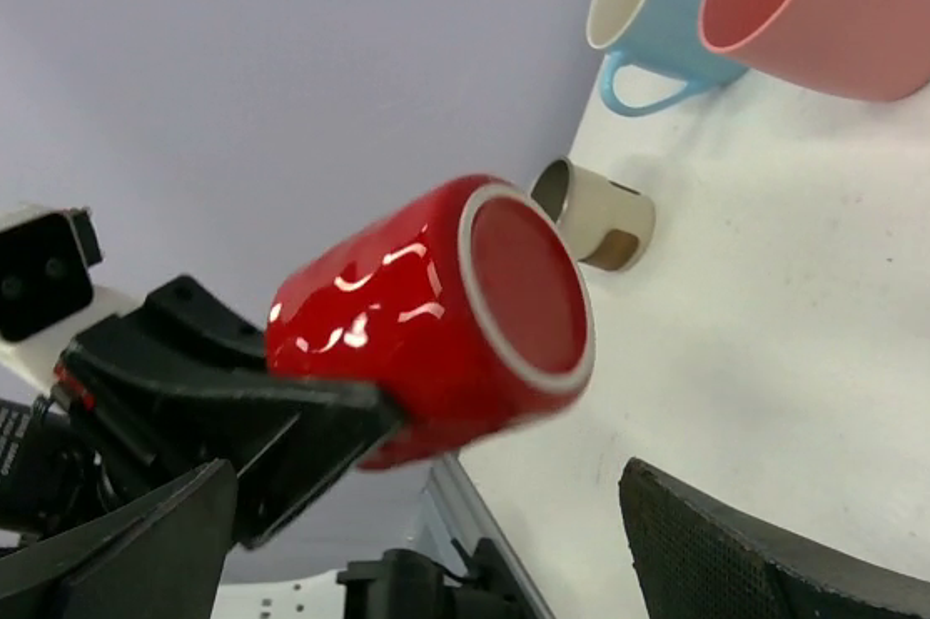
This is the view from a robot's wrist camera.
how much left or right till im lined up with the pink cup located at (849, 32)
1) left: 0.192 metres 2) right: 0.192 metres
2
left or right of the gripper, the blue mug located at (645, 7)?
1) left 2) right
2
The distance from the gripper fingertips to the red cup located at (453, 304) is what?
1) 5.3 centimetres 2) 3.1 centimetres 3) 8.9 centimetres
1
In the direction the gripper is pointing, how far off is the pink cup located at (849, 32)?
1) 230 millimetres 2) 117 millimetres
1
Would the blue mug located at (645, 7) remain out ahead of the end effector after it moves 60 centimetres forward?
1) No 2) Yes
1
